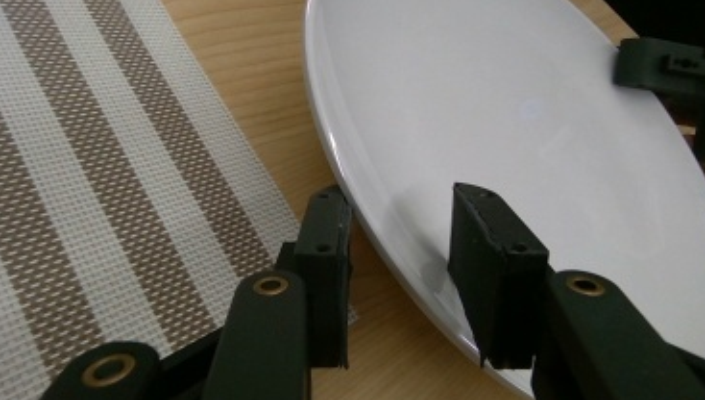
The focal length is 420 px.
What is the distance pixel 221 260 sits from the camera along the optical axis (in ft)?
0.381

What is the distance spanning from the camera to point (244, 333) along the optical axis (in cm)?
5.8

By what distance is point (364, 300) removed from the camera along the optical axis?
0.129 m

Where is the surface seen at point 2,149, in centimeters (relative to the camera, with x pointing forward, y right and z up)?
(10.7, -8.9, 1.3)

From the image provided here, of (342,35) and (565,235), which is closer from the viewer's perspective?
(342,35)

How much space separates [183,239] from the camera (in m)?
0.115

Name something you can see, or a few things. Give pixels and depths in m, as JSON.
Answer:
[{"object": "striped placemat", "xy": [73, 158], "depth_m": 0.113}]

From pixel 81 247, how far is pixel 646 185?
0.763ft

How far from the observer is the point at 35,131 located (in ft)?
0.369

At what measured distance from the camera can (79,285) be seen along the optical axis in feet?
0.324

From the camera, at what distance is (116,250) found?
0.347 feet

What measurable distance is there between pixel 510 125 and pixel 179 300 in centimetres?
15.0

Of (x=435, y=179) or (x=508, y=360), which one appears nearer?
(x=508, y=360)

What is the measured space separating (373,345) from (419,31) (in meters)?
0.124

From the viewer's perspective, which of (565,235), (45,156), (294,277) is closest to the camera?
(294,277)

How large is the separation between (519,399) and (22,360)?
136 mm

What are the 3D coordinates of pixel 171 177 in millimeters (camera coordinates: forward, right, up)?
(122, -53, 6)

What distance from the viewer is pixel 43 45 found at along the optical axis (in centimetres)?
12.6
